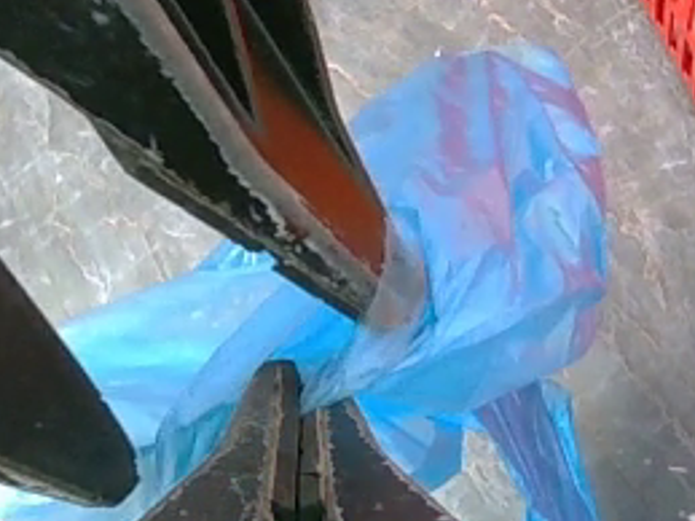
Can you tell how far the spot at pixel [103, 17] is from the camera? Round it.
9cm
depth of the spot at pixel [14, 323]
Round it.
16cm
distance camera the spot at pixel [607, 149]
Round it.
51cm
Please compare the spot at pixel [529, 288] and the spot at pixel [275, 484] and say which is nearer to the camera.
The spot at pixel [275, 484]
Find the distance between the spot at pixel [63, 157] and the camera. Round it.
56cm
In the actual world, the spot at pixel [63, 157] is how far from the spot at pixel [103, 17]? Round it.
48cm
How far does the camera sit from the spot at pixel [197, 181]? Round it.
11cm
